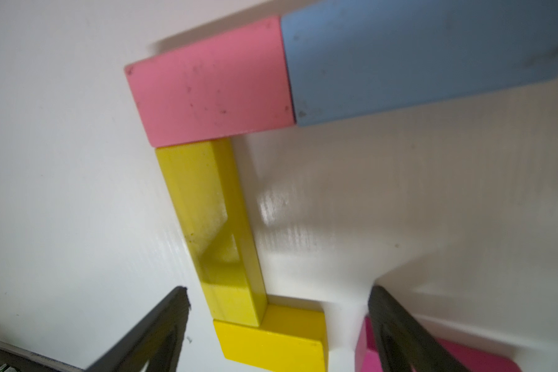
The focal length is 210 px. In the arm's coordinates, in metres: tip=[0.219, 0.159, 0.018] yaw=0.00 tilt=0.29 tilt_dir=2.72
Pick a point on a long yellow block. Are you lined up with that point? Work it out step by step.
Long yellow block: at (210, 226)
Where the gripper would land: (283, 280)
Error right in the image ≈ -0.030 m
Error up in the image ≈ 0.032 m
Image right, in the arm's axes = (cos(yaw), sin(yaw)) = (cos(0.00), sin(0.00)) = (1.000, 0.000)
Image up, in the arm's axes = (-sin(yaw), cos(yaw)) = (0.000, 1.000)
Move = error right · image right + error up · image up = -0.030 · (1.000, 0.000) + 0.032 · (0.000, 1.000) = (-0.030, 0.032) m
Target = tip + move = (0.219, 0.159) + (-0.030, 0.032) = (0.189, 0.191) m
Length of the move = √((-0.030)² + 0.032²) = 0.044 m
Lined up (within 0.02 m)? 0.044 ≥ 0.02, so no
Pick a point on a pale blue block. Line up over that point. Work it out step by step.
Pale blue block: at (419, 55)
Where the gripper would land: (283, 280)
Error right in the image ≈ 0.038 m
Error up in the image ≈ 0.090 m
Image right, in the arm's axes = (cos(yaw), sin(yaw)) = (cos(0.00), sin(0.00)) = (1.000, 0.000)
Image up, in the arm's axes = (-sin(yaw), cos(yaw)) = (0.000, 1.000)
Move = error right · image right + error up · image up = 0.038 · (1.000, 0.000) + 0.090 · (0.000, 1.000) = (0.038, 0.090) m
Target = tip + move = (0.219, 0.159) + (0.038, 0.090) = (0.257, 0.249) m
Length of the move = √(0.038² + 0.090²) = 0.098 m
Lined up before the move (within 0.02 m)? 0.098 ≥ 0.02, so no
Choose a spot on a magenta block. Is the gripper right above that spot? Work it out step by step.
Magenta block: at (371, 354)
Where the gripper would land: (283, 280)
Error right in the image ≈ 0.043 m
Error up in the image ≈ -0.015 m
Image right, in the arm's axes = (cos(yaw), sin(yaw)) = (cos(0.00), sin(0.00)) = (1.000, 0.000)
Image up, in the arm's axes = (-sin(yaw), cos(yaw)) = (0.000, 1.000)
Move = error right · image right + error up · image up = 0.043 · (1.000, 0.000) + (-0.015) · (0.000, 1.000) = (0.043, -0.015) m
Target = tip + move = (0.219, 0.159) + (0.043, -0.015) = (0.262, 0.144) m
Length of the move = √(0.043² + (-0.015)²) = 0.046 m
Lined up (within 0.02 m)? 0.046 ≥ 0.02, so no
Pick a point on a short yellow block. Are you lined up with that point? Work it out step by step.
Short yellow block: at (272, 342)
Where the gripper would land: (283, 280)
Error right in the image ≈ -0.002 m
Error up in the image ≈ -0.027 m
Image right, in the arm's axes = (cos(yaw), sin(yaw)) = (cos(0.00), sin(0.00)) = (1.000, 0.000)
Image up, in the arm's axes = (-sin(yaw), cos(yaw)) = (0.000, 1.000)
Move = error right · image right + error up · image up = -0.002 · (1.000, 0.000) + (-0.027) · (0.000, 1.000) = (-0.002, -0.027) m
Target = tip + move = (0.219, 0.159) + (-0.002, -0.027) = (0.217, 0.132) m
Length of the move = √((-0.002)² + (-0.027)²) = 0.027 m
Lined up (within 0.02 m)? 0.027 ≥ 0.02, so no
